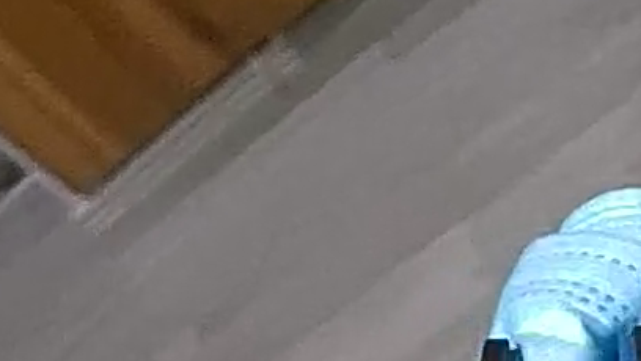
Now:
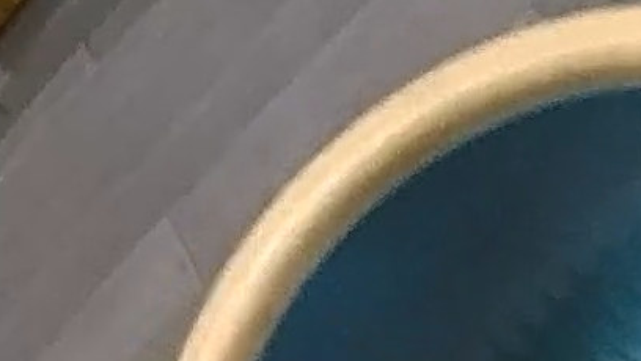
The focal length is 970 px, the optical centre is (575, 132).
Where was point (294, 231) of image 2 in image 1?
out of view
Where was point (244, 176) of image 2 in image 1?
[550, 196]
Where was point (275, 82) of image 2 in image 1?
[588, 111]
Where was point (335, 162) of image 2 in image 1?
out of view
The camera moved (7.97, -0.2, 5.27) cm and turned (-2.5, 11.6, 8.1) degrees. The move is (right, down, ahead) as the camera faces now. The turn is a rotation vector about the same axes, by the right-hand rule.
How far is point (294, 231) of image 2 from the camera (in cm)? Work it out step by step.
Match in image 1: out of view, so can't triangulate
Depth ≈ 27.8 cm
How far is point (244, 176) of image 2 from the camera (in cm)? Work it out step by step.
Match in image 1: (550, 196)
Lens distortion: too large to triangulate
Depth ≈ 69.5 cm
